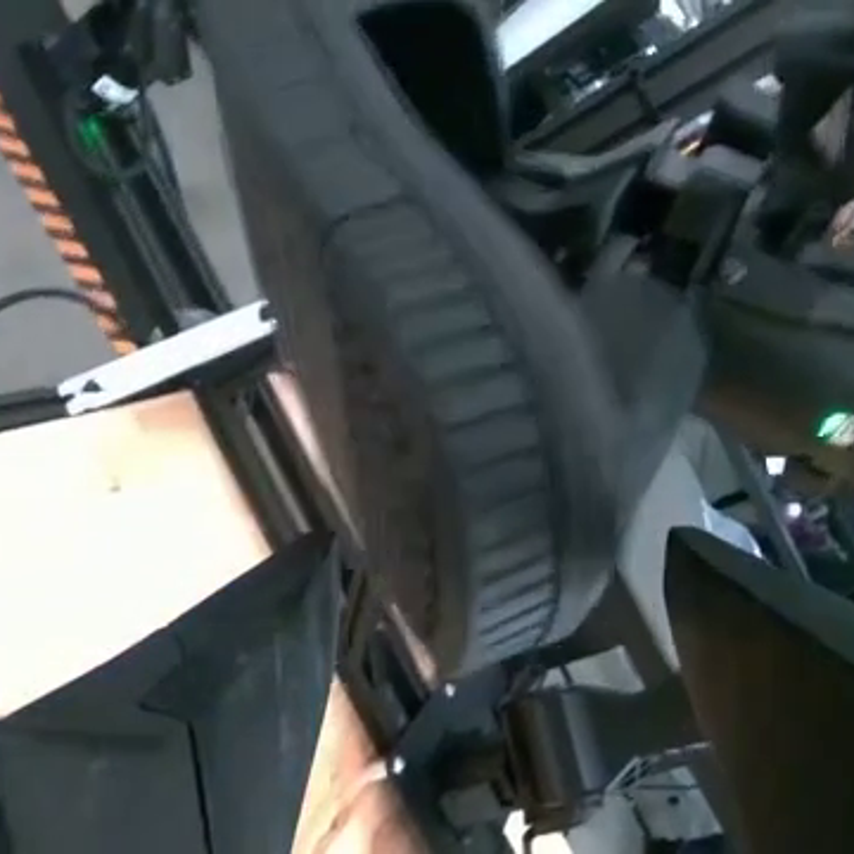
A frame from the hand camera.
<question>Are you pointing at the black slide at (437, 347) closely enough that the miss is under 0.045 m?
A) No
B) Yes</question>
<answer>B</answer>
